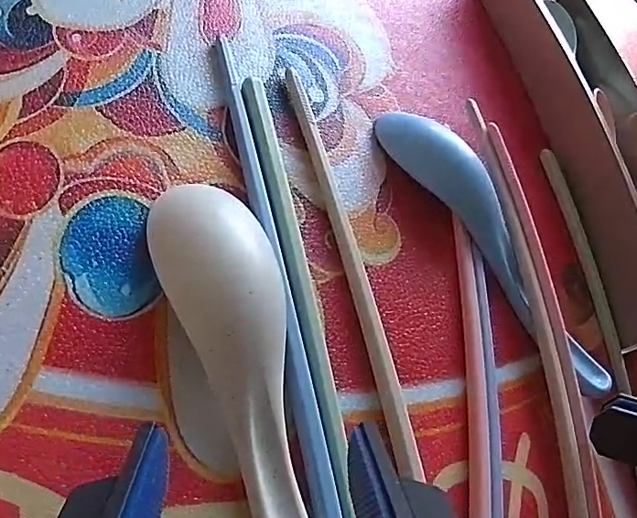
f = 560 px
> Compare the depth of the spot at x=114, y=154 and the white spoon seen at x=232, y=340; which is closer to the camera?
the white spoon seen at x=232, y=340
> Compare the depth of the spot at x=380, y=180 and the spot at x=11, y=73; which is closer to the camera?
the spot at x=11, y=73
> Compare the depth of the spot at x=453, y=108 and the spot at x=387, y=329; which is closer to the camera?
the spot at x=387, y=329
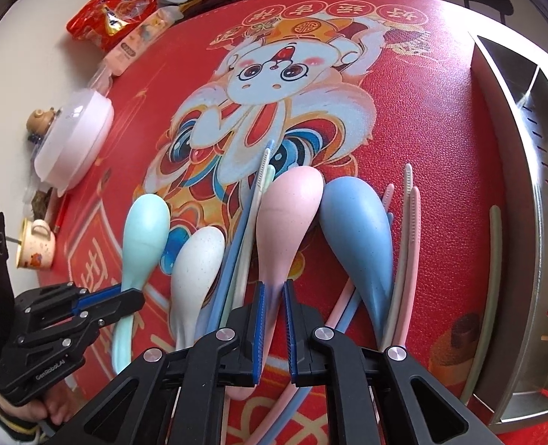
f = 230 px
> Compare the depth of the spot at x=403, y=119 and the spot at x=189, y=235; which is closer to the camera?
the spot at x=403, y=119
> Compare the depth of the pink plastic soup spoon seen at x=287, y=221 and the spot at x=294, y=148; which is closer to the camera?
the pink plastic soup spoon seen at x=287, y=221
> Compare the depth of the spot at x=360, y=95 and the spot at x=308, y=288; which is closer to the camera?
the spot at x=308, y=288
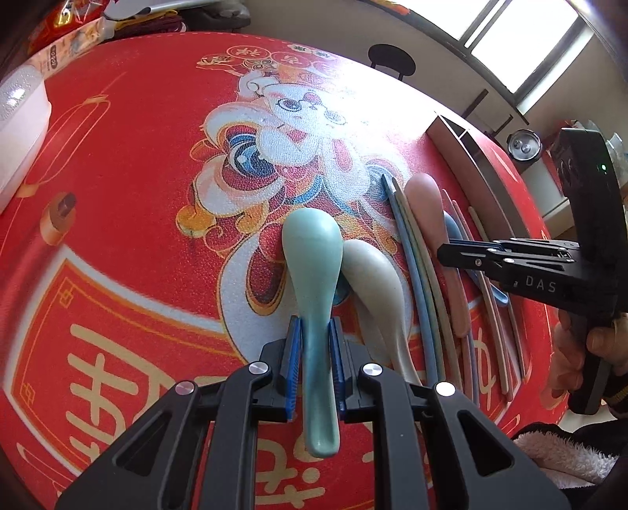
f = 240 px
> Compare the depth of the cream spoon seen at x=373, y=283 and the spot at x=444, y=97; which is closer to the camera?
the cream spoon seen at x=373, y=283
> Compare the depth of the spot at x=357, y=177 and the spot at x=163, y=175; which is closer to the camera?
the spot at x=163, y=175
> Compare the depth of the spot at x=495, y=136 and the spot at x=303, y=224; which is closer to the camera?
the spot at x=303, y=224
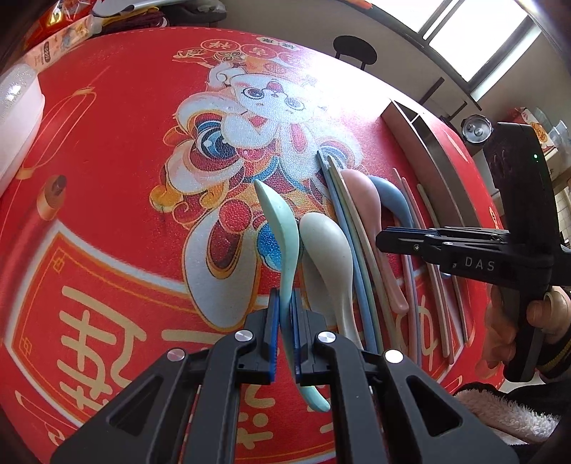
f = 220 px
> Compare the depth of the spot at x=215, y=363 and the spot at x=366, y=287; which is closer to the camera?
the spot at x=215, y=363
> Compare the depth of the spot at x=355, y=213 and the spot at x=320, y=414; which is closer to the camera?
the spot at x=320, y=414
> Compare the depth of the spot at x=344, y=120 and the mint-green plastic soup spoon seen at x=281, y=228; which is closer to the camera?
the mint-green plastic soup spoon seen at x=281, y=228
